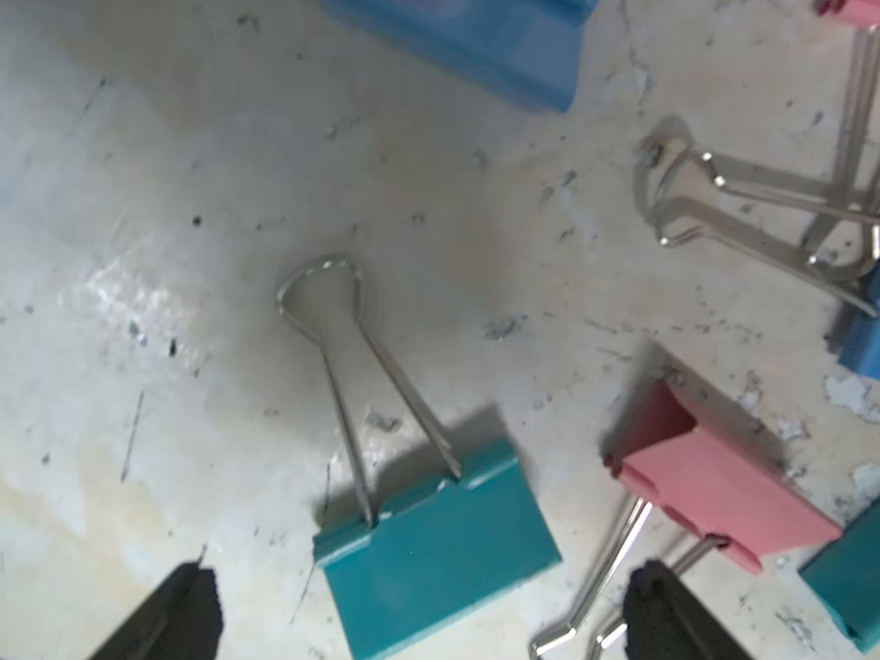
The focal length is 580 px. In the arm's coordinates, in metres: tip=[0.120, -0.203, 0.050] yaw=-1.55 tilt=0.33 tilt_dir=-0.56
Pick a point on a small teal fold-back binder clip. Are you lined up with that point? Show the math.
Small teal fold-back binder clip: at (454, 541)
Going straight down, the gripper lands at: (398, 451)
Gap right in the image ~ 0.011 m
Gap up in the image ~ -0.015 m
Image right, in the arm's axes = (cos(yaw), sin(yaw)) = (cos(-1.55), sin(-1.55)) = (0.021, -1.000)
Image up, in the arm's axes = (-sin(yaw), cos(yaw)) = (1.000, 0.021)
Move = gap right * image right + gap up * image up = 0.011 * (0.021, -1.000) + (-0.015) * (1.000, 0.021) = (-0.015, -0.011) m
New position = tip + move = (0.120, -0.203) + (-0.015, -0.011) = (0.105, -0.214) m
Distance to move = sqrt((-0.015)**2 + (-0.011)**2) = 0.019 m
Lined up (within 0.02 m)? 0.019 < 0.02, so yes
